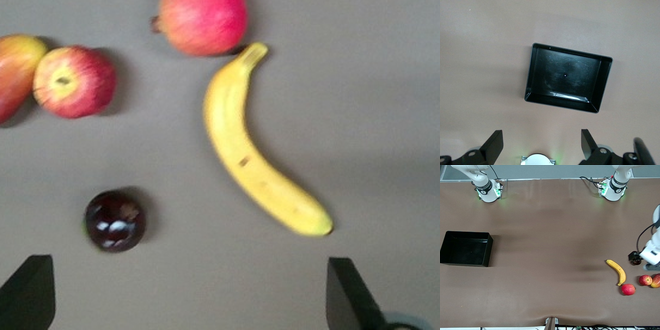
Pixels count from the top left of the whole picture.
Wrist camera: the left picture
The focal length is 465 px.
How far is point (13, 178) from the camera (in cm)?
49.9
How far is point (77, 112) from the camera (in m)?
0.422
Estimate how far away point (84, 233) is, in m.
0.492
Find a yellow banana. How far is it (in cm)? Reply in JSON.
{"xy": [251, 156], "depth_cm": 42.7}
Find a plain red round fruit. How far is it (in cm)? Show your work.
Location: (201, 12)
Edge pixels: (158, 14), (248, 14)
Span in the image = 248 - 158 = 90 px
Real span ~ 7.9 cm
Distance = focal length * real span / span in the image = 465 * 7.9 / 90 = 40.8 cm
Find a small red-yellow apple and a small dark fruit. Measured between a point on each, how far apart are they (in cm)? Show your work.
Small red-yellow apple: at (73, 80), depth ~ 41.5 cm
Small dark fruit: at (116, 220), depth ~ 43.4 cm
Difference across the image ~ 13.5 cm
Depth difference = 43.4 - 41.5 = 1.9 cm
Straight-line distance = sqrt(difference across the image**2 + depth difference**2) = sqrt(13.5**2 + 1.9**2) = 13.6 cm
